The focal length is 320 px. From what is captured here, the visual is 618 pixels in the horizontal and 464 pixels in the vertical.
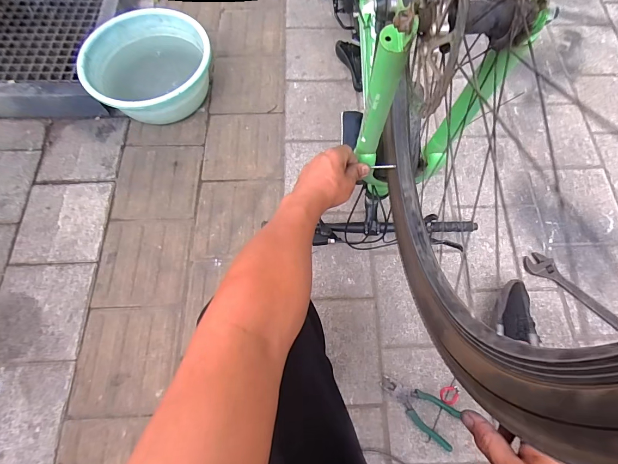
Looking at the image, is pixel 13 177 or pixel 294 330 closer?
pixel 294 330

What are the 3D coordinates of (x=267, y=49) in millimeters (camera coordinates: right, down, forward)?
(-143, -635, 1139)

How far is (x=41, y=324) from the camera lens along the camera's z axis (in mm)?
850

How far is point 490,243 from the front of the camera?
899 mm

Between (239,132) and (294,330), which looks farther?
(239,132)

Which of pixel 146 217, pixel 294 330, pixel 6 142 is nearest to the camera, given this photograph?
pixel 294 330

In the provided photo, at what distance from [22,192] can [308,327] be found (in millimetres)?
1053

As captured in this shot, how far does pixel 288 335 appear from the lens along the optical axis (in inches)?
12.35

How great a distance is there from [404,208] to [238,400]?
0.377m

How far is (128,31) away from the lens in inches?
40.97

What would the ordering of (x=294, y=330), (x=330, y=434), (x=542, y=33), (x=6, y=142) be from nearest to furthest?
(x=294, y=330) → (x=330, y=434) → (x=6, y=142) → (x=542, y=33)

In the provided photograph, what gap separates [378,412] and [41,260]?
96.5cm

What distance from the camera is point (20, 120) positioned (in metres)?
1.056

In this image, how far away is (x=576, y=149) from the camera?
998mm

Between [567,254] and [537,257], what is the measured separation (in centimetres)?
8.6

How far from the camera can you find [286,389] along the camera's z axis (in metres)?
0.344

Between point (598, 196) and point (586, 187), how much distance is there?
0.126ft

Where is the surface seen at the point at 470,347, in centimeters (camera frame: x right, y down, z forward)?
(14.2, 10.0, 27.9)

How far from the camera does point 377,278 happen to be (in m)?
0.870

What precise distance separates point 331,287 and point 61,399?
0.687m

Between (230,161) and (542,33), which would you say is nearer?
(230,161)

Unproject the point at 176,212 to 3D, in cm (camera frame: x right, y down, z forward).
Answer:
(-38.0, -5.7, 95.4)

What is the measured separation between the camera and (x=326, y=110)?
1066 millimetres
